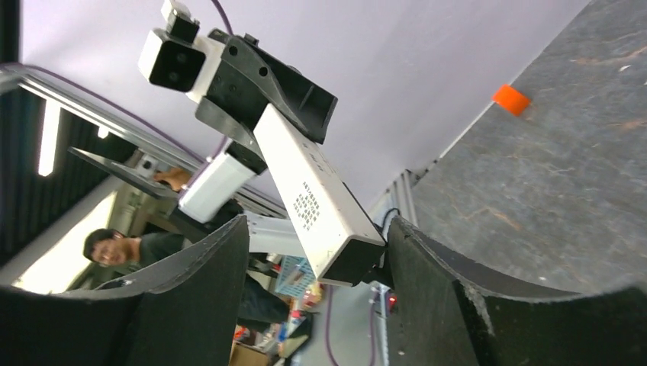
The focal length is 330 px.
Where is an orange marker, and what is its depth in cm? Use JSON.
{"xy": [508, 98], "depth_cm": 54.7}
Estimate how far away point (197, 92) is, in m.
0.297
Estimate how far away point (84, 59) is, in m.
0.745
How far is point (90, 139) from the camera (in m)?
3.504
